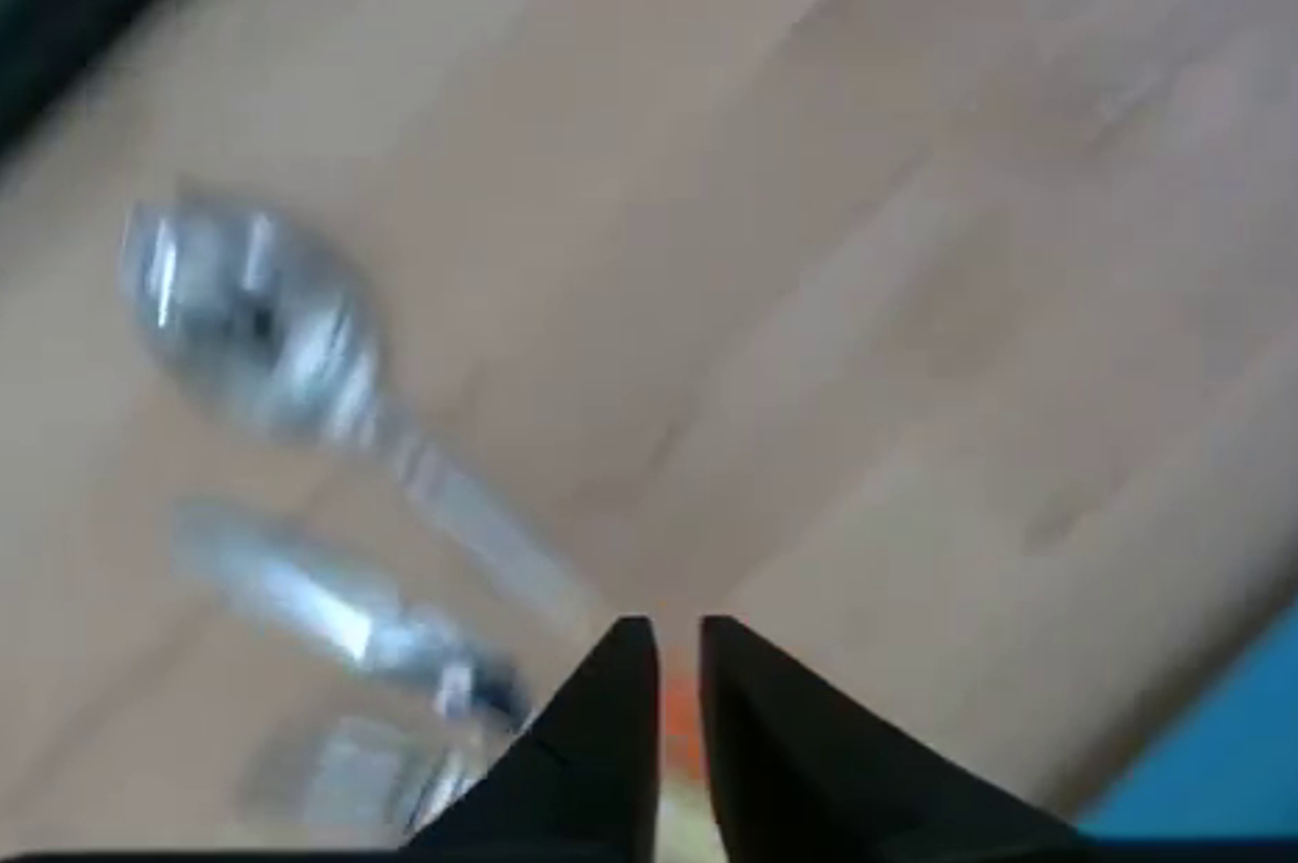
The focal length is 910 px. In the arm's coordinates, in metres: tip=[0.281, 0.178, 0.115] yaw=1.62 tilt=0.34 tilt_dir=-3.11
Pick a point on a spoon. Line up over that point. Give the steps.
Spoon: pixel (257, 310)
Where the gripper would land: (623, 560)
Gap right in the image ≈ -0.092 m
Gap up in the image ≈ 0.064 m
Image right, in the arm's axes = (cos(yaw), sin(yaw)) = (cos(1.62), sin(1.62)) = (-0.049, 0.999)
Image up, in the arm's axes = (-sin(yaw), cos(yaw)) = (-0.999, -0.049)
Move = gap right · image right + gap up · image up = -0.092 · (-0.049, 0.999) + 0.064 · (-0.999, -0.049) = (-0.059, -0.095) m
New position = tip + move = (0.281, 0.178) + (-0.059, -0.095) = (0.222, 0.083) m
Distance to move = √((-0.059)² + (-0.095)²) = 0.112 m
Already lined up (within 0.02 m)? 0.112 ≥ 0.02, so no
